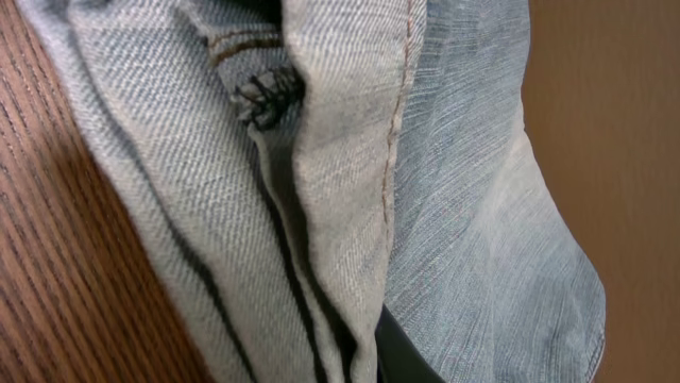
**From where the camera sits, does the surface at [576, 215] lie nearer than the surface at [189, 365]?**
nope

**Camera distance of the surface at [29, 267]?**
Approximately 77 mm.

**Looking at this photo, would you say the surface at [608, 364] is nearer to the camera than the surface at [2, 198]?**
nope

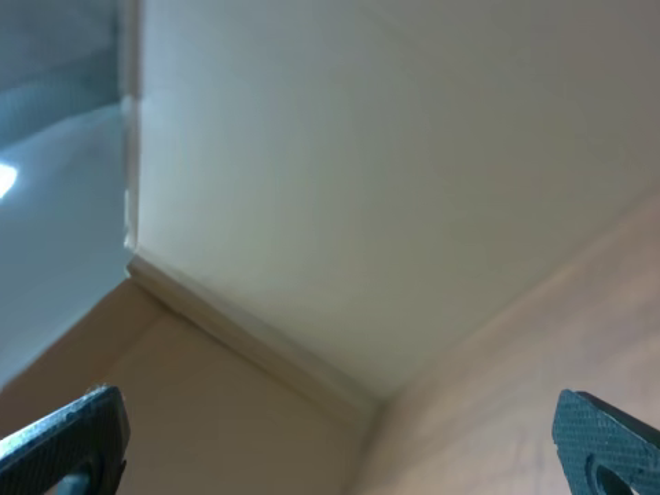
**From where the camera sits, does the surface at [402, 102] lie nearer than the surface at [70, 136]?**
yep

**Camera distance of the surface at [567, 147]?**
Approximately 544 mm.

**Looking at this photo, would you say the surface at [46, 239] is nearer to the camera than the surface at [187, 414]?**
nope

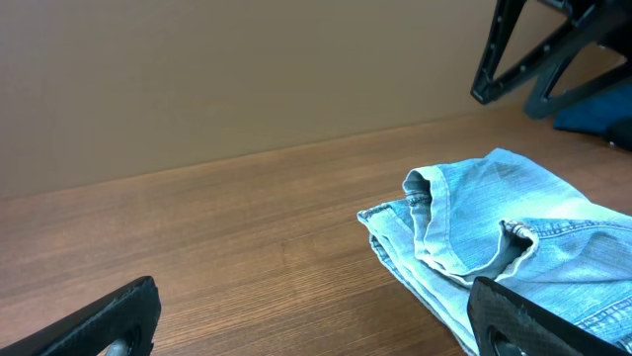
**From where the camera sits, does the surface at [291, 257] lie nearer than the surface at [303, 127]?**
yep

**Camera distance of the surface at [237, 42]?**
Approximately 510 mm.

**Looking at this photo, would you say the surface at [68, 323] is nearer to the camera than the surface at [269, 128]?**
yep

